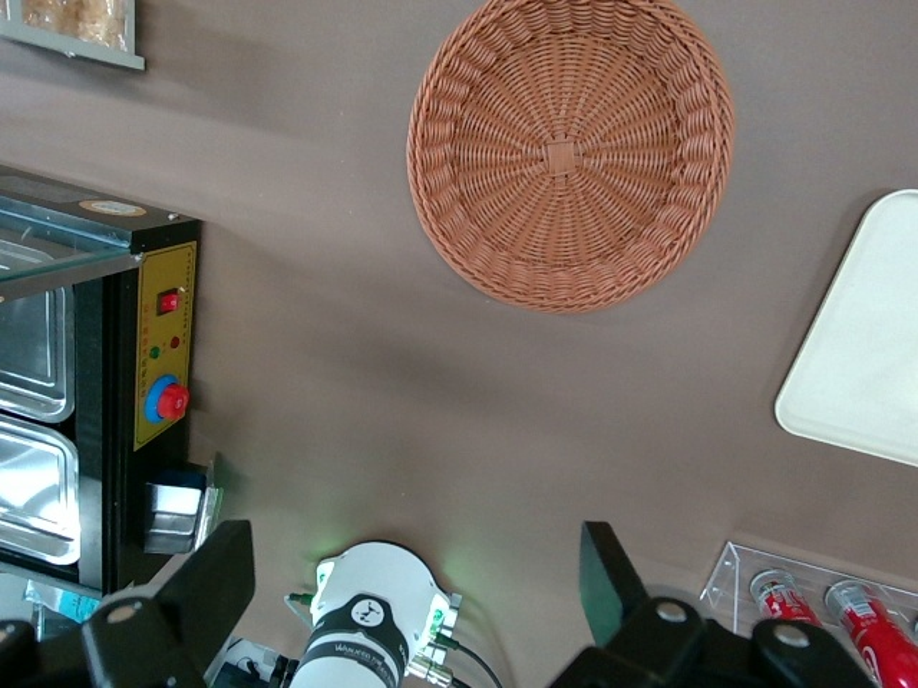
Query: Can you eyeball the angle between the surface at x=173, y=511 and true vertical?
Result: 71°
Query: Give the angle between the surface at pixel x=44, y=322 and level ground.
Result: 4°
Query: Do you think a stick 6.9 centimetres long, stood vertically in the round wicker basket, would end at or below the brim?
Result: No
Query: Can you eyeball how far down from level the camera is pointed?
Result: 70°
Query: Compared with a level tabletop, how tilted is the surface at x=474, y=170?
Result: 6°
